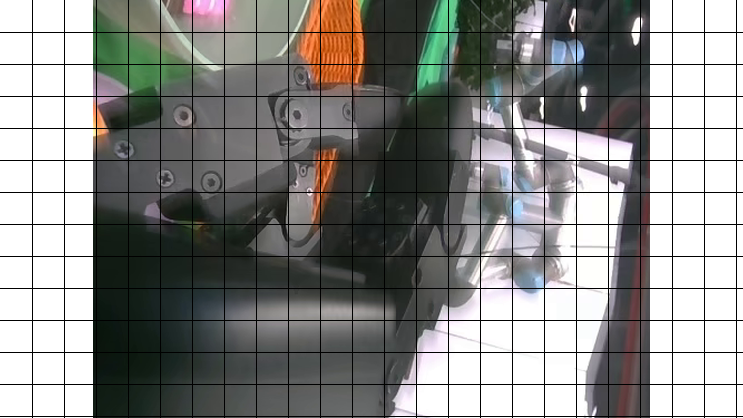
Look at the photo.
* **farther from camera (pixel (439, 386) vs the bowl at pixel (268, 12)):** pixel (439, 386)
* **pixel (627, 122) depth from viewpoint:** 15 feet
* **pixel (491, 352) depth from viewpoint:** 6 feet
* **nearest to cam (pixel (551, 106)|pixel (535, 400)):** pixel (535, 400)
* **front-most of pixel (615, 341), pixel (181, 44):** pixel (181, 44)
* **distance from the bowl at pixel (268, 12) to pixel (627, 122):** 17 feet
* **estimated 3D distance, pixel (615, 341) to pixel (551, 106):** 10 feet
